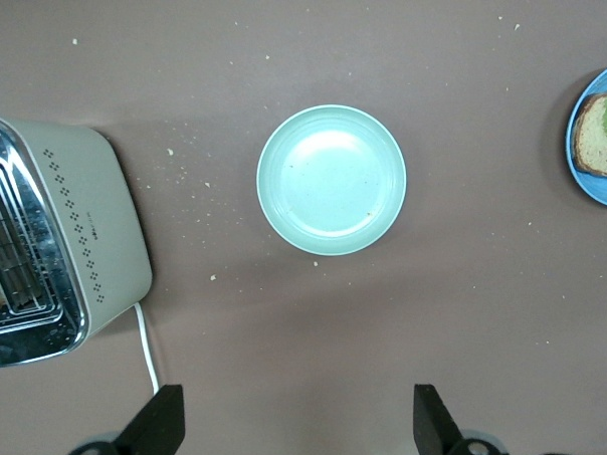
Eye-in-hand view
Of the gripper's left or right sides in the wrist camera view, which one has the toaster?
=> left
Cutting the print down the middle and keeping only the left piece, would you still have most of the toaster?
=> yes
